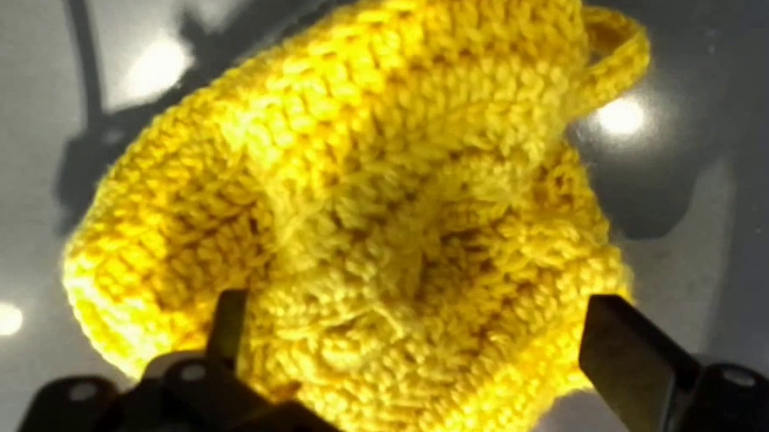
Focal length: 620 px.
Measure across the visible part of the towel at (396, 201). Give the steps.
Real size ≈ 14.9 cm
Edge pixels: (103, 178), (606, 219)
Size in pixels = √((606 - 103)² + (219 - 178)²) = 505 px
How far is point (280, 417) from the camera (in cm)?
9.5
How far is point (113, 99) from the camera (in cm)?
19.9
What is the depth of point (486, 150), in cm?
16.5
